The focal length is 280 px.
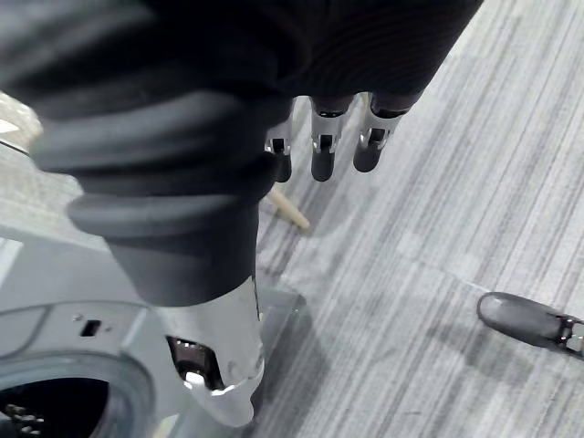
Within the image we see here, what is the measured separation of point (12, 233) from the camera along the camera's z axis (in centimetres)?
23.3

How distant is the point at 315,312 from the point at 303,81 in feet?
2.009

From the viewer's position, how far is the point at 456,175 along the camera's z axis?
593mm

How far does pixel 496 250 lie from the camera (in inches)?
20.63

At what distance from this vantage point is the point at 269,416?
1.963 feet

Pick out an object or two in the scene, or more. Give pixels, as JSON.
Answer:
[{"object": "chair leg", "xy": [284, 209]}]

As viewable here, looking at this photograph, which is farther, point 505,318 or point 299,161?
point 299,161

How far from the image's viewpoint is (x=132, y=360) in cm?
30.9

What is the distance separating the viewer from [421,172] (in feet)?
2.056

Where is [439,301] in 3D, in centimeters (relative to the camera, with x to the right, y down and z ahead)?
(30.4, 14.3, 53.7)

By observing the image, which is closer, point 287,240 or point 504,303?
point 504,303

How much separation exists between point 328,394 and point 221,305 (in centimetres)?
60.4

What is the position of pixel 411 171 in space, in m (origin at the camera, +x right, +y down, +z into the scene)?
(0.295, -0.133, 0.636)

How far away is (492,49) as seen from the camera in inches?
25.27

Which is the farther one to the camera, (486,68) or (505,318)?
(486,68)

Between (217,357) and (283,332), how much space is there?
610 mm

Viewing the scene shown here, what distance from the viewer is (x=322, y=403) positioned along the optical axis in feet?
1.848

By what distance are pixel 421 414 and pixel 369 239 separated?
0.344 m
